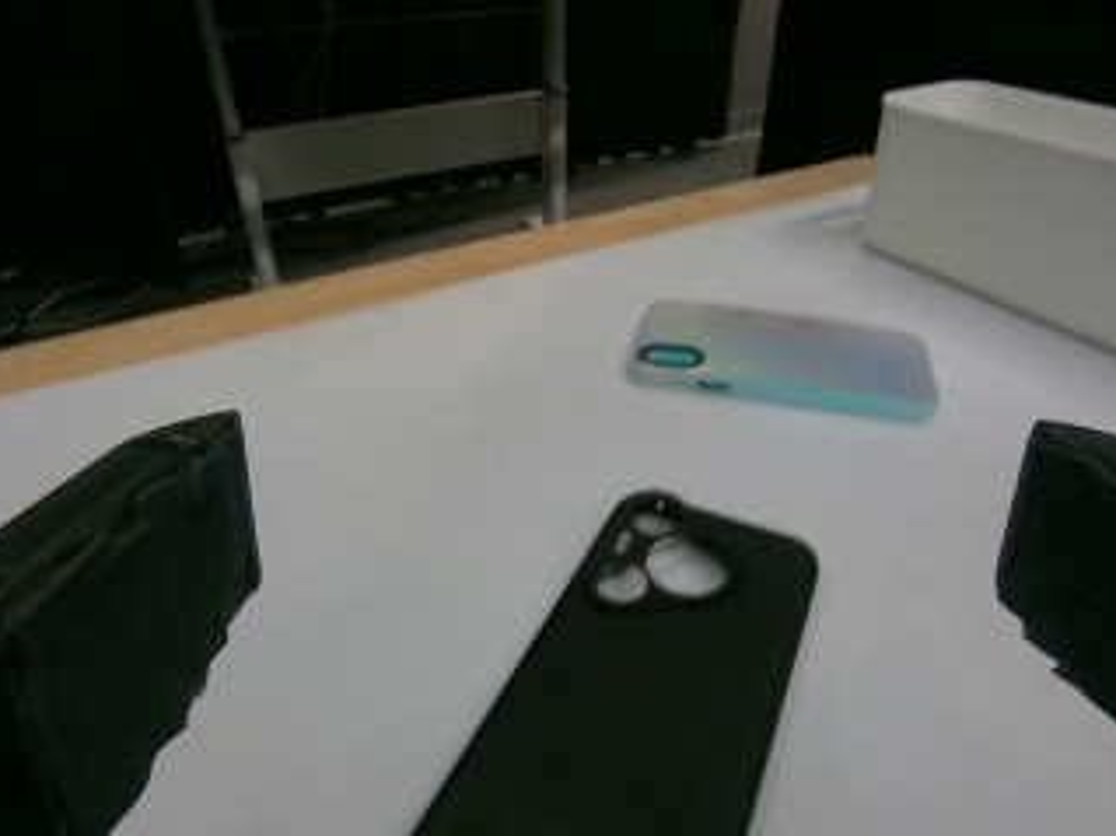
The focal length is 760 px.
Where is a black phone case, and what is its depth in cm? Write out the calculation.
Position in the image: (620, 743)
Edges: (525, 658), (766, 742)
Apparent span = sqrt((766 - 525)^2 + (742 - 658)^2) = 255 px
True span ≈ 7.4 cm
Distance from the camera = focal length * true span / apparent span = 760 * 7.4 / 255 = 22.1 cm
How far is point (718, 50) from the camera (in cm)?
257.7
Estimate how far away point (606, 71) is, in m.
2.400
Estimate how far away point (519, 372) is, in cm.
38.6
